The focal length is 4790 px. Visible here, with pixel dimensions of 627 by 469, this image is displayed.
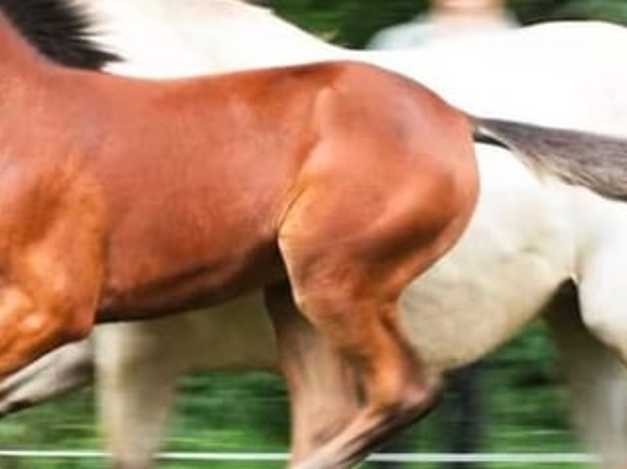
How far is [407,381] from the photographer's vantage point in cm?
1104

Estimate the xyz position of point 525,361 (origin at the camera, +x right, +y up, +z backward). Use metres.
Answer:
(0.71, -0.43, -16.12)

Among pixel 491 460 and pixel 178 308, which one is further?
pixel 491 460

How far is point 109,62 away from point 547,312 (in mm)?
1501

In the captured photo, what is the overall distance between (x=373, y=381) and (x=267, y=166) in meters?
0.55

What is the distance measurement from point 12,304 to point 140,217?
16.3 inches

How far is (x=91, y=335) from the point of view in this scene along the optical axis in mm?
11815

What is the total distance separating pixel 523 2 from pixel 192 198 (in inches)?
391

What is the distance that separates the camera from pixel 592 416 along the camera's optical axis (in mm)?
12491

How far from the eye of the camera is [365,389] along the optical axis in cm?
1110

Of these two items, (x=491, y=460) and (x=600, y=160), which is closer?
(x=600, y=160)

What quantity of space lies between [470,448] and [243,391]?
1.70m

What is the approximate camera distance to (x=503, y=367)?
1601 cm

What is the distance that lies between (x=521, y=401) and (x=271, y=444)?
35.7 inches

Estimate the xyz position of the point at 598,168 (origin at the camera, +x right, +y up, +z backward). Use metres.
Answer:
(0.68, 0.16, -11.40)

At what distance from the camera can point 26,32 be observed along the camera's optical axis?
37.2 ft

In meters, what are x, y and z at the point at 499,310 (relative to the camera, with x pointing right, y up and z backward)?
(0.46, -0.19, -11.80)

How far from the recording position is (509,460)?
1403 cm

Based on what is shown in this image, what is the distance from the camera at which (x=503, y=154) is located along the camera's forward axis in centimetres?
1166

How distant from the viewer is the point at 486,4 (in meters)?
13.4

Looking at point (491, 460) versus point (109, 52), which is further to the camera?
point (491, 460)
